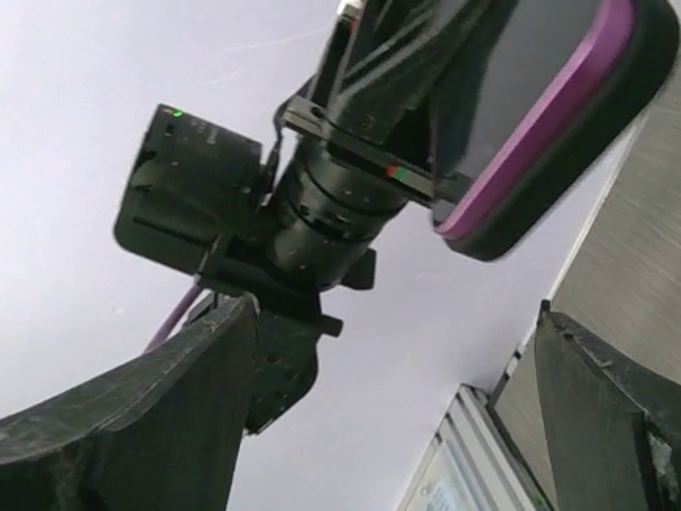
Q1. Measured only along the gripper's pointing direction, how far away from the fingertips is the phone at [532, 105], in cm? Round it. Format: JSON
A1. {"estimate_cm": 3}

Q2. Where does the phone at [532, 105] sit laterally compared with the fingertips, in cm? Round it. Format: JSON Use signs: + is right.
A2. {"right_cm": 3}

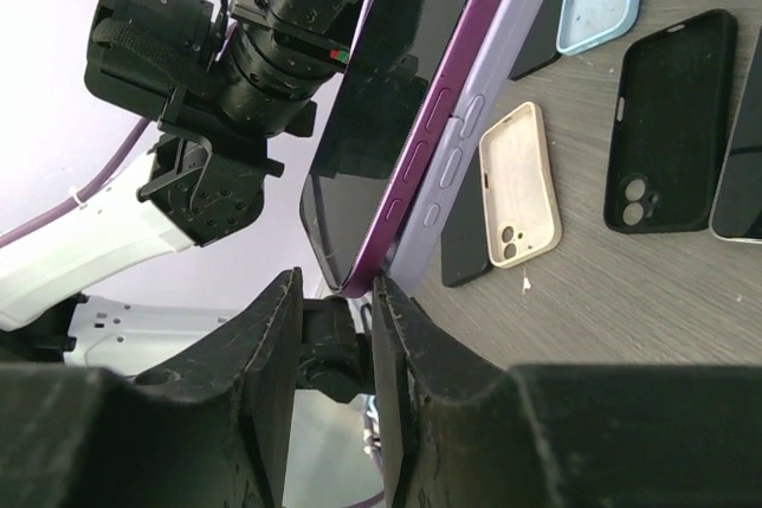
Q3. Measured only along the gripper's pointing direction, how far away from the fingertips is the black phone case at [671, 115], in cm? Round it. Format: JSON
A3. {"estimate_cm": 20}

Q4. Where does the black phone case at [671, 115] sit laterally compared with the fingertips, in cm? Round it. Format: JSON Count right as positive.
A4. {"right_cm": 23}

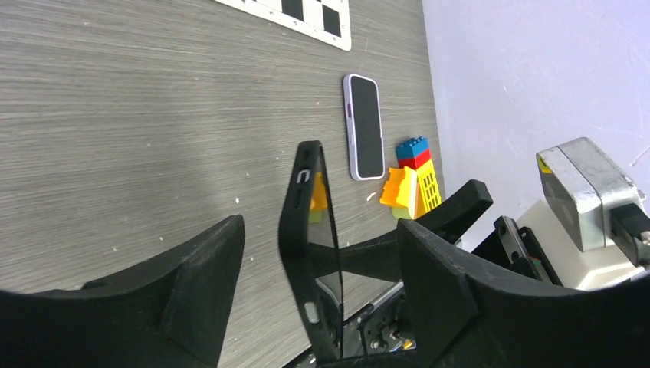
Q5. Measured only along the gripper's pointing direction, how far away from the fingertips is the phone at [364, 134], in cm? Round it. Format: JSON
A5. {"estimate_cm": 28}

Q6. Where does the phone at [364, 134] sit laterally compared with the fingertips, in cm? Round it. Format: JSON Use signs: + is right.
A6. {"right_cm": 6}

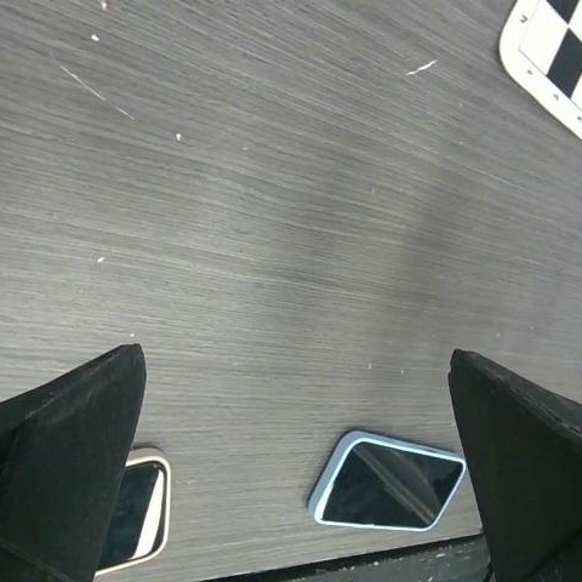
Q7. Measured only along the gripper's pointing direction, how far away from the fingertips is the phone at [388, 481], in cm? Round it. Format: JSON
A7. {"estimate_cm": 7}

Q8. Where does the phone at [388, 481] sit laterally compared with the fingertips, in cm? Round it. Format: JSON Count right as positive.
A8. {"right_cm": 7}

